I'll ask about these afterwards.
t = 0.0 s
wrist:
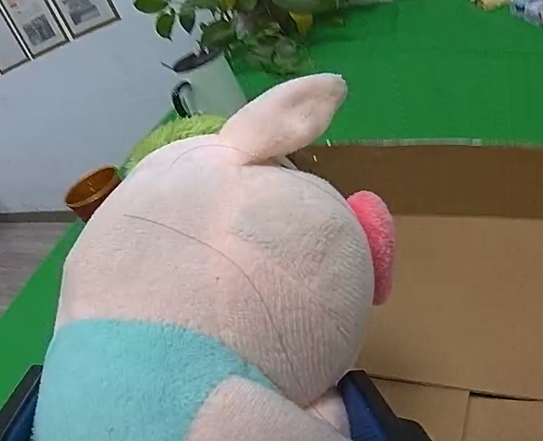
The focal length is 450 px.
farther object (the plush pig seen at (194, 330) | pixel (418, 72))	pixel (418, 72)
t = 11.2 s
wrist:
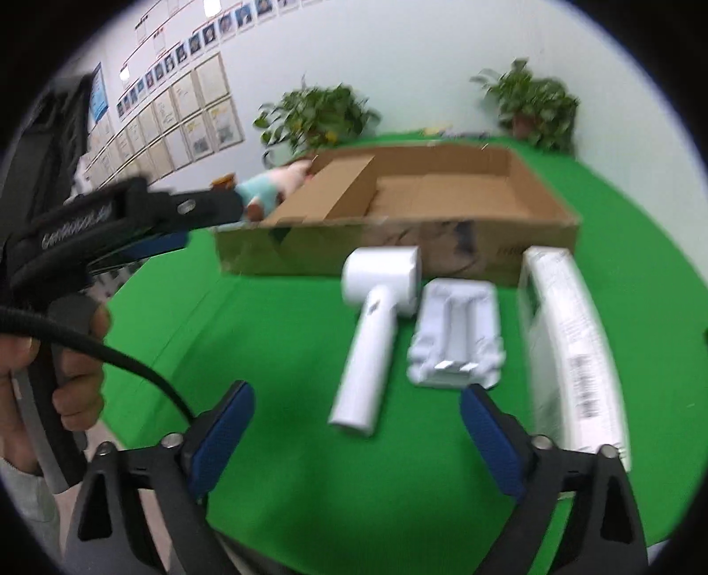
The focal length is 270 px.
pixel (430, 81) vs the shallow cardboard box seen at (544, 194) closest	the shallow cardboard box seen at (544, 194)
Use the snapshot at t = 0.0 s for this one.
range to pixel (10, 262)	200.6 cm
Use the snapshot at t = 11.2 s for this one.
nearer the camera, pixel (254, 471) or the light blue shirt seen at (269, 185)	pixel (254, 471)
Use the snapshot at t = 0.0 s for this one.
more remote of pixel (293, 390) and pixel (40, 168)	pixel (40, 168)
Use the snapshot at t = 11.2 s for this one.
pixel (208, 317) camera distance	31.3 cm
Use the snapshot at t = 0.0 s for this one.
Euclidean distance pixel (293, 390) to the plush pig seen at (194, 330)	2.7 cm
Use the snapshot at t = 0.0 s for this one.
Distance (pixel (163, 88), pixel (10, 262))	129.7 cm
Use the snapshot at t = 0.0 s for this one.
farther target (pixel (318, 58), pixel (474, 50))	pixel (318, 58)
